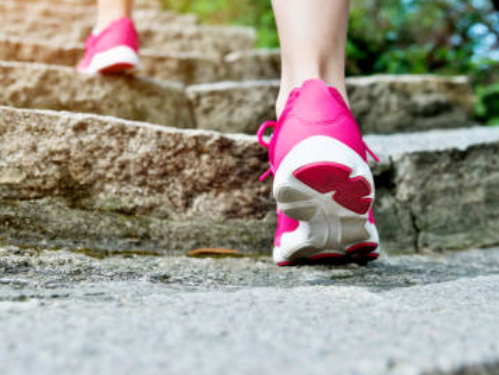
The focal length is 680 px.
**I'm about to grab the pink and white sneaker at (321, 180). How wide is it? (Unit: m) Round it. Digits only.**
0.10

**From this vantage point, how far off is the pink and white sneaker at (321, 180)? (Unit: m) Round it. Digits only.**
0.62

